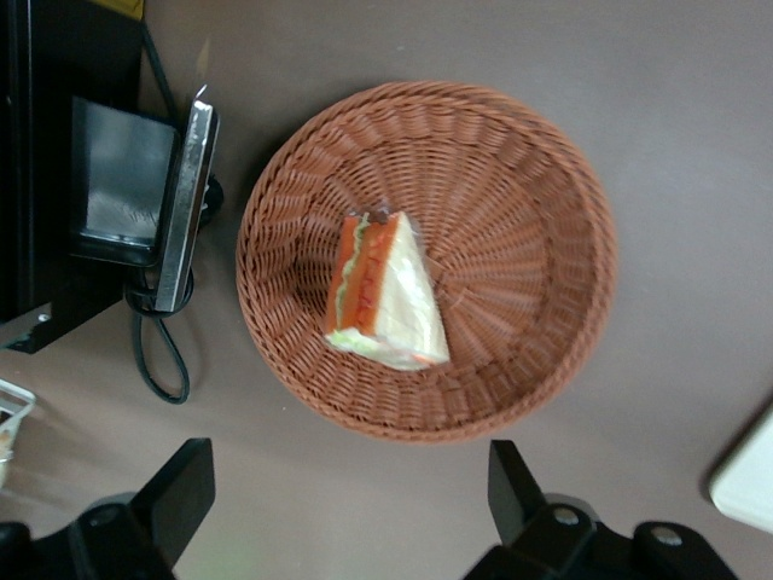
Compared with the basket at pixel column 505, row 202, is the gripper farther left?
Yes

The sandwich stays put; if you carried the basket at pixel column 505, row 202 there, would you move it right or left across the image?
Left

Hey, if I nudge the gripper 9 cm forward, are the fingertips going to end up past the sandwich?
No

